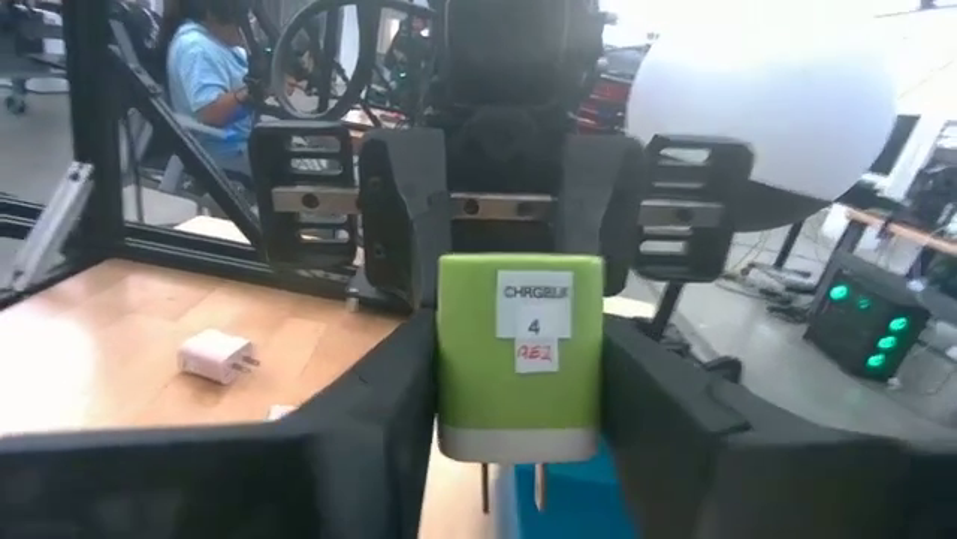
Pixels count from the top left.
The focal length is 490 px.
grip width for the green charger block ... 30 millimetres
